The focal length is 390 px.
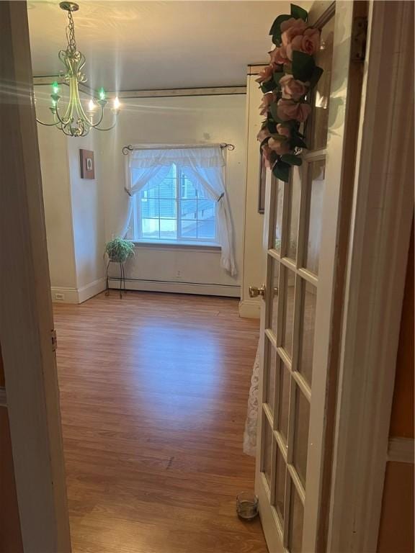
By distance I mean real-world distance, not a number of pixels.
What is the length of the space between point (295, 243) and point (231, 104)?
3.89 m

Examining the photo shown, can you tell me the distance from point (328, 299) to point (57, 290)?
4.54 metres

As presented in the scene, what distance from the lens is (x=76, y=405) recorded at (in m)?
2.63

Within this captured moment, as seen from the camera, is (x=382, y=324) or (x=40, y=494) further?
(x=40, y=494)

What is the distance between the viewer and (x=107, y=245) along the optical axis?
16.9ft

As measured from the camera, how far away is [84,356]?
341cm

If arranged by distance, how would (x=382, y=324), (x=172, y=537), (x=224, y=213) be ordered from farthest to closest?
(x=224, y=213) > (x=172, y=537) > (x=382, y=324)

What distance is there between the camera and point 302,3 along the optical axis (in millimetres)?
1127

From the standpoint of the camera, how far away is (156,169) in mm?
5098

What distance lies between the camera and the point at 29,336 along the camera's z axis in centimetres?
108

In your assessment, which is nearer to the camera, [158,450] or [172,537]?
[172,537]

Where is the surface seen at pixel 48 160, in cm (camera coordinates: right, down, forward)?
(-187, -136, 456)

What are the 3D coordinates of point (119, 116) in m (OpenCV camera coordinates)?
(-1.14, -2.09, 5.05)

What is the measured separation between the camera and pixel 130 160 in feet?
16.9

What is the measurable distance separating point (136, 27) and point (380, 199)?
2.87 meters

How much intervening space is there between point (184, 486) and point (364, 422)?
1.34 m

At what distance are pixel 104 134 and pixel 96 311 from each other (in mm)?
2362

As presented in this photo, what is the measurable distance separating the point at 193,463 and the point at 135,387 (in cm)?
93

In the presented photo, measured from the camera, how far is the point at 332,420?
0.96 m

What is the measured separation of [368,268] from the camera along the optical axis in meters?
0.82

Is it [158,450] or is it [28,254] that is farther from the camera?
[158,450]

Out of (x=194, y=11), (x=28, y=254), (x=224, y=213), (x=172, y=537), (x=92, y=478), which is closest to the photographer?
(x=28, y=254)

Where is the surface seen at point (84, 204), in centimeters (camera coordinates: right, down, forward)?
(-155, -91, 490)
